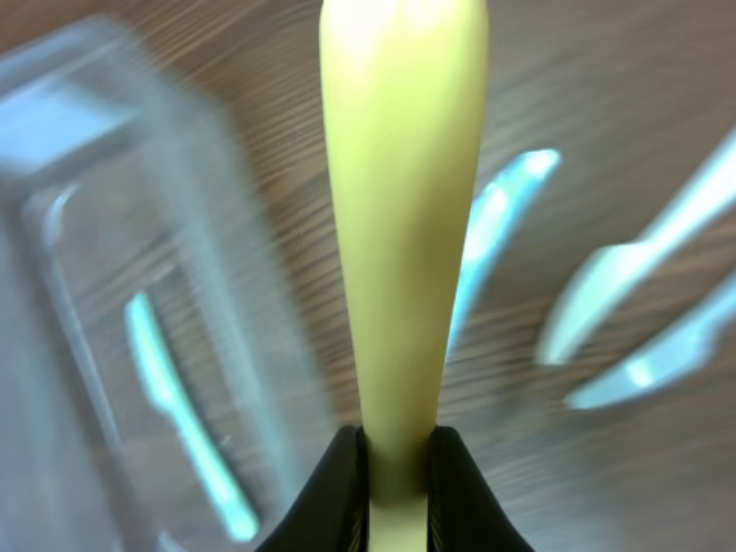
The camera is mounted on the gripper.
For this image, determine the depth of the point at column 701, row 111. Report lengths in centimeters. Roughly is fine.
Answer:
25 centimeters
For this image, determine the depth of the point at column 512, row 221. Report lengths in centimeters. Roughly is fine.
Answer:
28 centimeters
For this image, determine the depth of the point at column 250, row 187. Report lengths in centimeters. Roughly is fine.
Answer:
31 centimeters
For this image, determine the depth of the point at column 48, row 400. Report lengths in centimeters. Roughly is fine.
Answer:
37 centimeters
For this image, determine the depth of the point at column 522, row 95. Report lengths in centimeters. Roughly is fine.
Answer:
27 centimeters
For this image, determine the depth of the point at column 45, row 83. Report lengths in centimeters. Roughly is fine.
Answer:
25 centimeters
